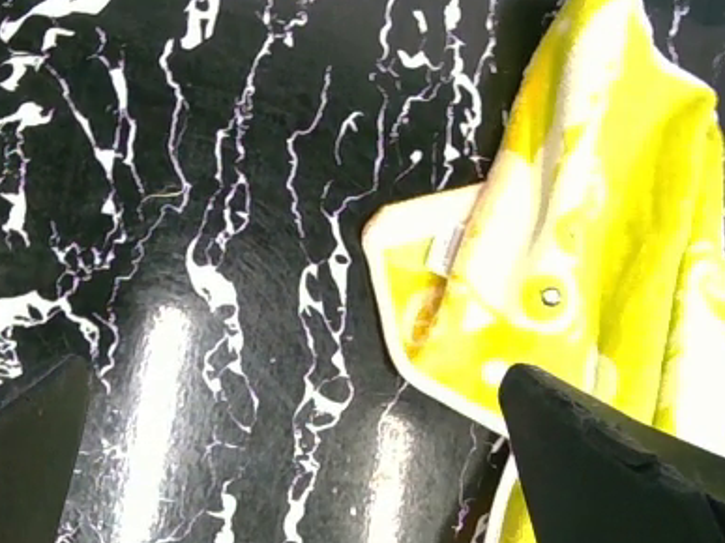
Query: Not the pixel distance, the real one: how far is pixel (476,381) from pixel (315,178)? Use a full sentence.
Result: The vector from pixel (476,381) to pixel (315,178) has a length of 12.6cm.
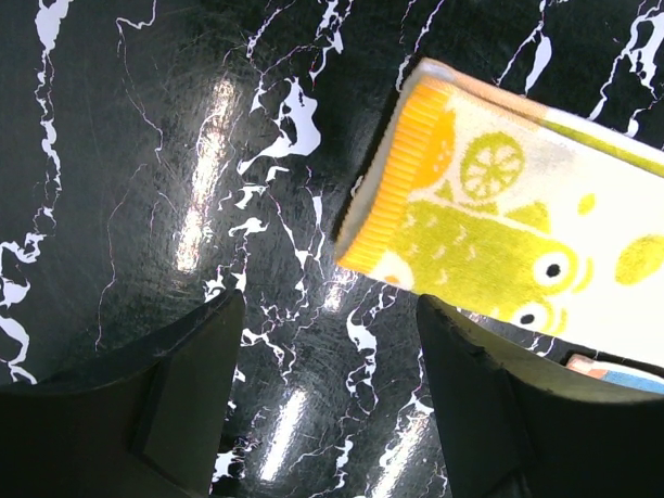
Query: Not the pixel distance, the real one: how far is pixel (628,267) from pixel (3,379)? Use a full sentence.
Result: The vector from pixel (628,267) to pixel (3,379) has a length of 40.9cm.
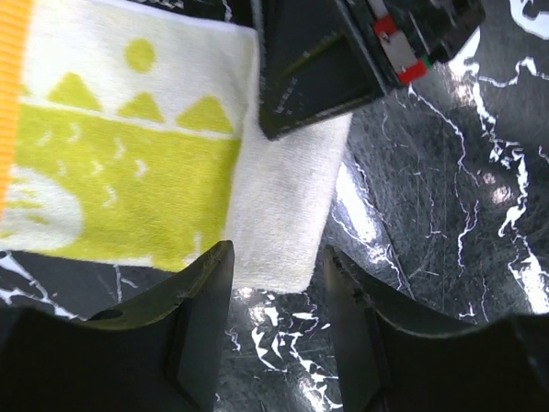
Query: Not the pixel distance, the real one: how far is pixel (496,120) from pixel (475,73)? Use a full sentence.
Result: The vector from pixel (496,120) to pixel (475,73) has a length of 2.9cm.
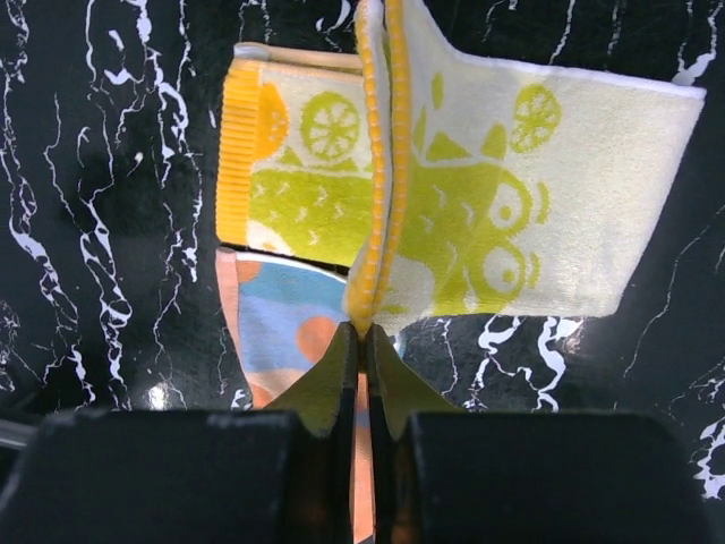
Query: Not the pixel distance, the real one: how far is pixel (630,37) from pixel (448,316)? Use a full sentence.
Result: The vector from pixel (630,37) to pixel (448,316) has a length of 18.9cm.
